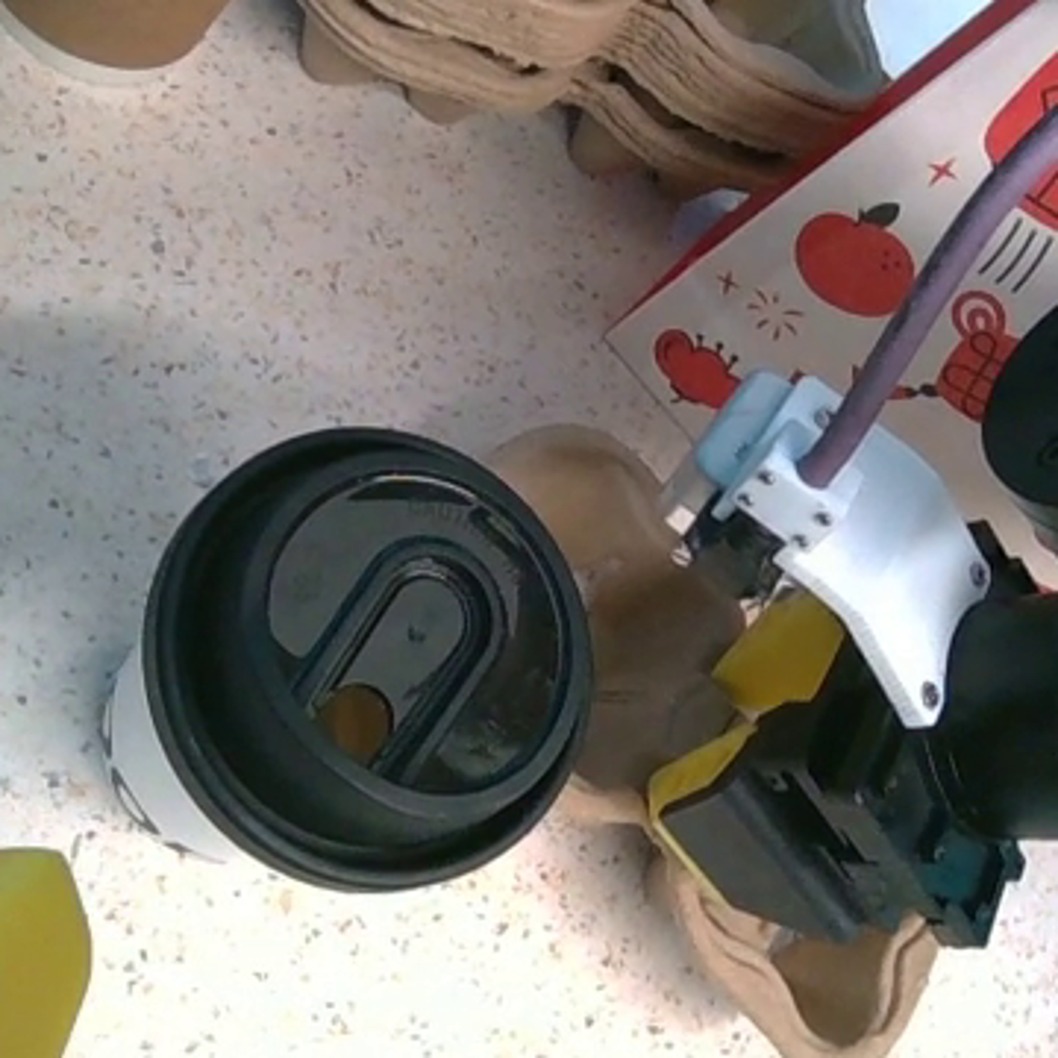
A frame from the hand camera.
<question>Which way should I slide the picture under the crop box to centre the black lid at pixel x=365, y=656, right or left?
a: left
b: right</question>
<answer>b</answer>
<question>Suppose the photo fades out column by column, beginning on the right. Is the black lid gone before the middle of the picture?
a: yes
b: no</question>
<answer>b</answer>
